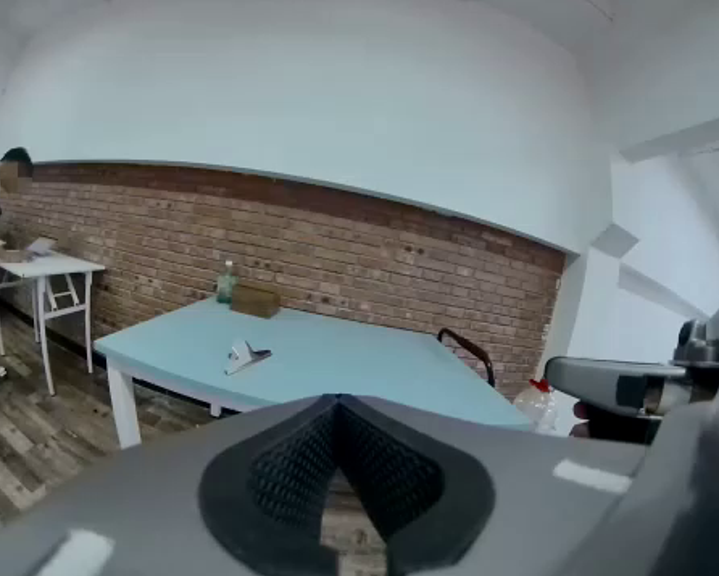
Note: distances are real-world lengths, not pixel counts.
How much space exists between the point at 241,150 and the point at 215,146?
14.7cm

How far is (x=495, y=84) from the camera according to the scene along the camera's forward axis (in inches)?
42.08

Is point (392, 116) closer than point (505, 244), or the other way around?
point (392, 116)

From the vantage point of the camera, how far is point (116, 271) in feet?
3.56

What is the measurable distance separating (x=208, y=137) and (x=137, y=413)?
1.56 meters

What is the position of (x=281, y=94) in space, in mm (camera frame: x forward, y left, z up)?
(962, 372, 964)

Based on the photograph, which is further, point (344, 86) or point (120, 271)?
point (120, 271)

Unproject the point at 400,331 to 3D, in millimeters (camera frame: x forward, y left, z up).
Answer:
(1273, -218, -230)

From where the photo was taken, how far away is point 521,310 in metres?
1.39

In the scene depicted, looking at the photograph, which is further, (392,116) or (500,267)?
(500,267)

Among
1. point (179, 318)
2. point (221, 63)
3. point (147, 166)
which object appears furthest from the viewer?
point (147, 166)

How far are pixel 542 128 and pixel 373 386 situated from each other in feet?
5.61

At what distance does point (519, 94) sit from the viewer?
1.09 meters

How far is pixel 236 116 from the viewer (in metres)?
0.95

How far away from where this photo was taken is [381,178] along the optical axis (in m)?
1.08

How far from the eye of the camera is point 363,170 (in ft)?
3.48

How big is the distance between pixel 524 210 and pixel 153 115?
2.13m

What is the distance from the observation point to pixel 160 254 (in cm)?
111.3

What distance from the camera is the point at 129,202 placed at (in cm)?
104.5

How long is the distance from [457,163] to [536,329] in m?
1.16

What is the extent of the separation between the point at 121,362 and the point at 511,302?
1792 millimetres

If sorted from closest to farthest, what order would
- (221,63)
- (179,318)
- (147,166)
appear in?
(179,318)
(221,63)
(147,166)

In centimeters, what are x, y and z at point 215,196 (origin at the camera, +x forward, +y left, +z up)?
(111.4, 76.8, 49.2)
